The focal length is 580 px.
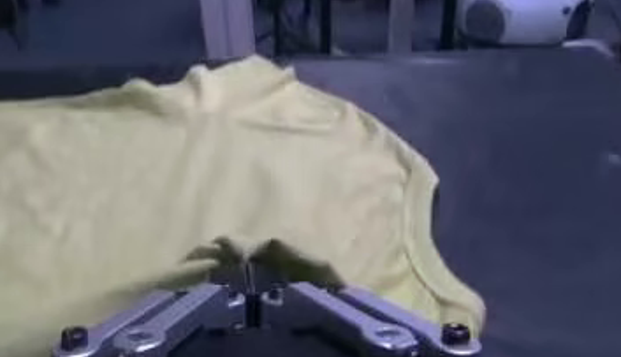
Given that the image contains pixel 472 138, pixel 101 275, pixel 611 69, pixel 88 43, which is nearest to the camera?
pixel 101 275

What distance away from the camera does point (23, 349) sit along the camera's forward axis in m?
0.294

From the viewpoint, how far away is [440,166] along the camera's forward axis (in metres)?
0.466

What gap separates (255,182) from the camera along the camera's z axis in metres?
0.441

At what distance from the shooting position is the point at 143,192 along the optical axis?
429 mm

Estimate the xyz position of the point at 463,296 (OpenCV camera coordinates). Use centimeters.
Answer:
(8.4, 6.5, 34.7)

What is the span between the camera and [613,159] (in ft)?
1.554

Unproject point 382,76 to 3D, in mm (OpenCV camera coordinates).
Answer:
(72, -105, 606)

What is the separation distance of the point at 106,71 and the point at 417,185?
384 mm

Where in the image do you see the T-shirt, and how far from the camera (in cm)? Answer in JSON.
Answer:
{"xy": [57, 208], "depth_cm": 41.0}

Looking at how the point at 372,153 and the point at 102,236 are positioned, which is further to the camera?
the point at 372,153

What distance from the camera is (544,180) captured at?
1.478 feet

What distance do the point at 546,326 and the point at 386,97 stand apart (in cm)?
28.0

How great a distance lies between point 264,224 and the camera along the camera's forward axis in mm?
399

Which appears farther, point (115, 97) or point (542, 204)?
point (115, 97)

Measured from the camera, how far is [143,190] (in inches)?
16.99

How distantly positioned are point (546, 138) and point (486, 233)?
5.74 inches

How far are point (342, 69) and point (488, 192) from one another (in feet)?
0.787
